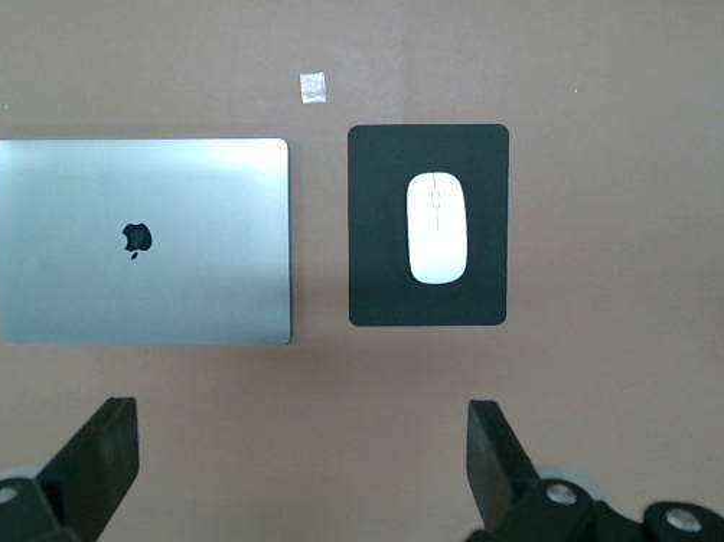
the small white scrap located at <310, 81> ahead of fingertips along the gripper's pointing direction: 16.2in
the white mouse ahead of fingertips along the gripper's pointing direction: 16.0in
Hand cam up/down from the tool axis for the white mouse: Up
left or right from the jaws to the white mouse: Right
in-hand camera vertical offset from the gripper's centerline to the small white scrap located at <310, 81>: 5.8in up
